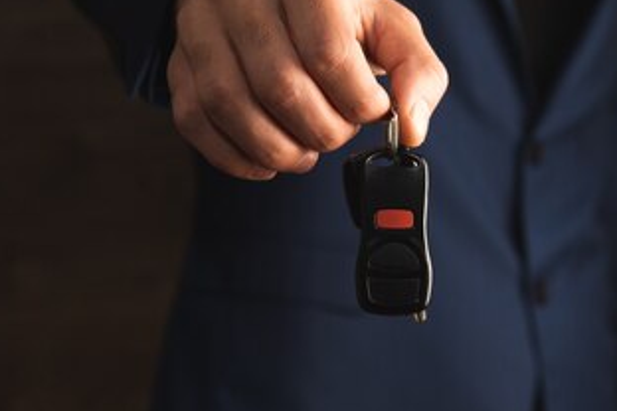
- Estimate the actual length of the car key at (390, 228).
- 7.9 centimetres.
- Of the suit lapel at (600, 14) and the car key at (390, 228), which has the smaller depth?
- The car key.
